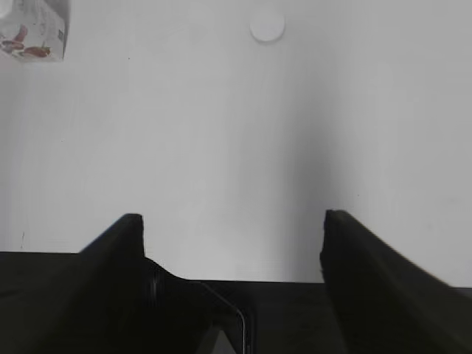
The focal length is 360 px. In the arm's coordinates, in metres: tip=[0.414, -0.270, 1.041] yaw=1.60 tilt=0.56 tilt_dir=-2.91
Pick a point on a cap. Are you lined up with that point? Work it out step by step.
Cap: pixel (268, 26)
Where the gripper would land: (260, 216)
Offset right in the image ≈ 0.011 m
Offset up in the image ≈ 0.210 m
Image right, in the arm's axes = (cos(yaw), sin(yaw)) = (cos(1.60), sin(1.60)) = (-0.029, 1.000)
Image up, in the arm's axes = (-sin(yaw), cos(yaw)) = (-1.000, -0.029)
Move = offset right × image right + offset up × image up = 0.011 × (-0.029, 1.000) + 0.210 × (-1.000, -0.029) = (-0.210, 0.005) m
Goal = tip + move = (0.414, -0.270) + (-0.210, 0.005) = (0.204, -0.265) m
Length of the move = √((-0.210)² + 0.005²) = 0.210 m
Lined up (within 0.02 m)? 0.210 ≥ 0.02, so no
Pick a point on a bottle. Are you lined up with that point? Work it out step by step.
Bottle: pixel (33, 30)
Where the gripper would land: (260, 216)
Offset right in the image ≈ -0.226 m
Offset up in the image ≈ 0.191 m
Image right, in the arm's axes = (cos(yaw), sin(yaw)) = (cos(1.60), sin(1.60)) = (-0.029, 1.000)
Image up, in the arm's axes = (-sin(yaw), cos(yaw)) = (-1.000, -0.029)
Move = offset right × image right + offset up × image up = -0.226 × (-0.029, 1.000) + 0.191 × (-1.000, -0.029) = (-0.184, -0.232) m
Goal = tip + move = (0.414, -0.270) + (-0.184, -0.232) = (0.230, -0.502) m
Length of the move = √((-0.184)² + (-0.232)²) = 0.296 m
Lined up (within 0.02 m)? 0.296 ≥ 0.02, so no
